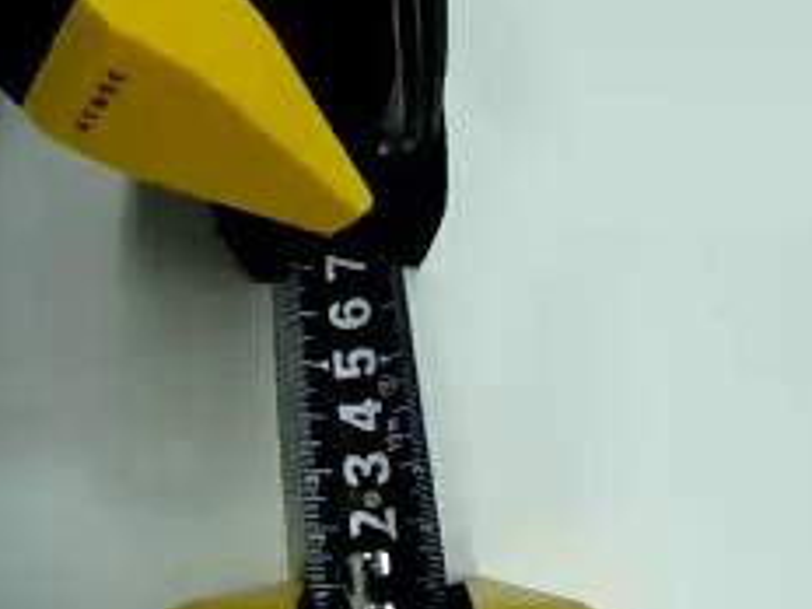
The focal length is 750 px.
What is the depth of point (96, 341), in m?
0.150
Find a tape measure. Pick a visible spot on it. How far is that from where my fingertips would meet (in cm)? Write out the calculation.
Where the fingertips would meet: pixel (384, 577), depth: about 12.5 cm
Tape measure: pixel (351, 407), depth: about 12.7 cm
Forward = object depth - fingertip depth = 12.7 - 12.5 = 0.2 cm
Right of the fingertips: about -0.6 cm
Down from the fingertips: about -3.2 cm
Total distance = sqrt(forward^2 + right^2 + down^2) = sqrt(0.2^2 + (-0.6)^2 + (-3.2)^2) = 3.3 cm
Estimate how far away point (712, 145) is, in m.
0.167
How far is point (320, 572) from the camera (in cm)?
11.4
